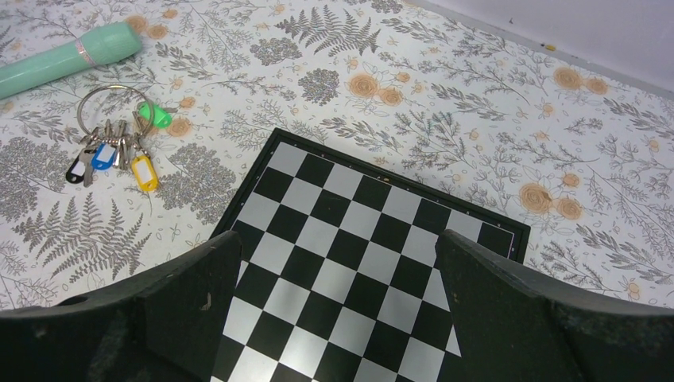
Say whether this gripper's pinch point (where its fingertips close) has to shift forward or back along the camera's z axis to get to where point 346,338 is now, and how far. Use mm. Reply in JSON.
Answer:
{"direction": "forward", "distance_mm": 181}

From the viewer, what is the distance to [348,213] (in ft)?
1.243

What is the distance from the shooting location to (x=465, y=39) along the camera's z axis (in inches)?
19.97

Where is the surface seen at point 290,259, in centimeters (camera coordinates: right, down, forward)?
(-5.2, 6.8, 35.9)

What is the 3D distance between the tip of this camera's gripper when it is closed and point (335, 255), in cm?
21.7

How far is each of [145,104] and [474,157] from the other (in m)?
0.434

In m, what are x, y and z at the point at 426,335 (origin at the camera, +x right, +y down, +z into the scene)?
(0.084, 0.136, 0.333)

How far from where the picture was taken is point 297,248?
1.192ft

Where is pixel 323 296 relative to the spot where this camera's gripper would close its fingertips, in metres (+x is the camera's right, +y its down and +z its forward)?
(-0.016, 0.084, 0.196)

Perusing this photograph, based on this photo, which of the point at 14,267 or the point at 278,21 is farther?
the point at 278,21

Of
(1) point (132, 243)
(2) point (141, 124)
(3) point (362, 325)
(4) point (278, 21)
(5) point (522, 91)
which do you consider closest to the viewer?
(3) point (362, 325)

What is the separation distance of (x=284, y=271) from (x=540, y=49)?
48.6 centimetres

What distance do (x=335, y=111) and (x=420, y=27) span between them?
0.654 ft

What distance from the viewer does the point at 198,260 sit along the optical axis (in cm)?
10.6

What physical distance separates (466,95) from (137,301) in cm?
47.7

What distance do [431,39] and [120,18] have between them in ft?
1.541

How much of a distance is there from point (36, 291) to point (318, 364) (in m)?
0.312

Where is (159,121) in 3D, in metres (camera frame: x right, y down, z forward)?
(-0.235, -0.095, 0.443)

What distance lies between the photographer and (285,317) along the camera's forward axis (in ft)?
1.105

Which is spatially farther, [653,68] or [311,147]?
[653,68]

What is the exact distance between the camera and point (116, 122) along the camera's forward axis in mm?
444

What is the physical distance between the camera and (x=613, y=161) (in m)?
0.432

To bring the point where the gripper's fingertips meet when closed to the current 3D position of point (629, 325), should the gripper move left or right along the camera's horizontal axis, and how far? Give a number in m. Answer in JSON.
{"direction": "right", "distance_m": 0.043}

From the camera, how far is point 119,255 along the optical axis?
0.378m

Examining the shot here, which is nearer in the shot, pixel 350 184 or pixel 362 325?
pixel 362 325

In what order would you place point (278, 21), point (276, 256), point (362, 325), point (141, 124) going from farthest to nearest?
point (278, 21)
point (141, 124)
point (276, 256)
point (362, 325)

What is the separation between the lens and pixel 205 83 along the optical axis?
0.469m
